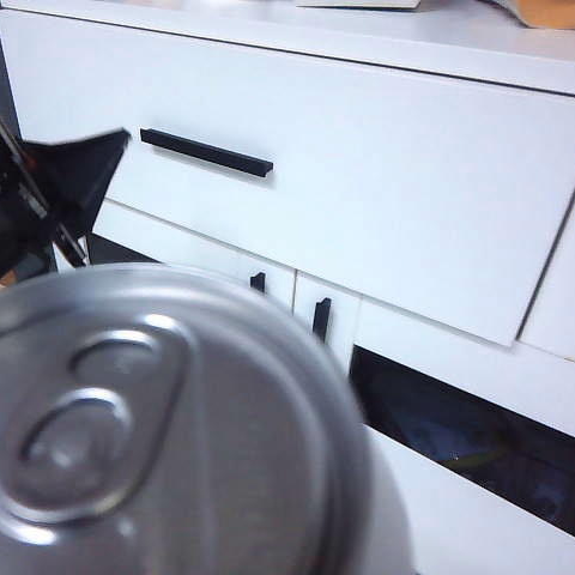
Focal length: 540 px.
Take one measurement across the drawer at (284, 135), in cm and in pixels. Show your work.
Physical size ≈ 19.6 cm
Edges: (264, 255), (298, 56)
Size in the image = sqrt((298 - 264)^2 + (255 - 56)^2) = 202 px
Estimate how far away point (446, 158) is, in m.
0.41
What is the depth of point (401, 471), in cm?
47.9
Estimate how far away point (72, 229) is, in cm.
41.4
